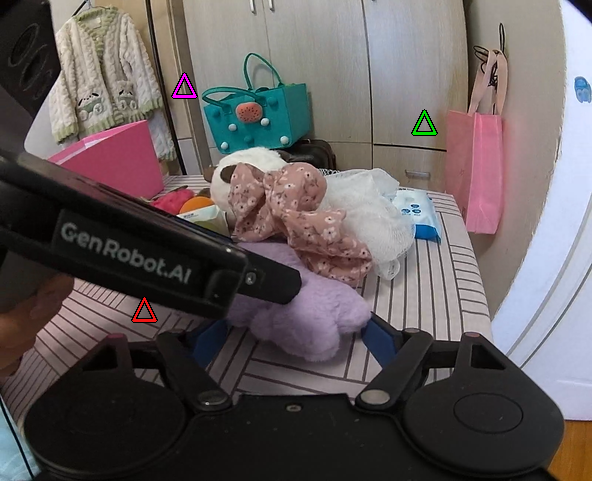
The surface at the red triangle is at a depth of 19 cm.
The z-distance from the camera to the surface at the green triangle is 82 cm.
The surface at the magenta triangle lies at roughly 108 cm from the camera.
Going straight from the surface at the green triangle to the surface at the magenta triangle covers 109 cm.
